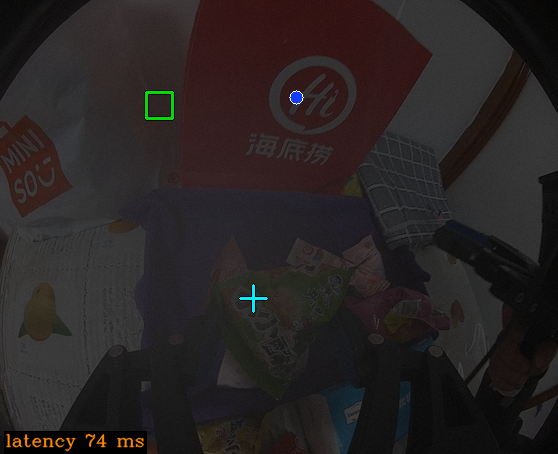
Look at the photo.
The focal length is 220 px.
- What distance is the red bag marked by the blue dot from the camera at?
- 0.156 m
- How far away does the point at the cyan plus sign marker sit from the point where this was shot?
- 0.102 m
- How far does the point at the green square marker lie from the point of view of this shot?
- 0.209 m
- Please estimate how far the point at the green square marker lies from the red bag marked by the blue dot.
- 0.188 m
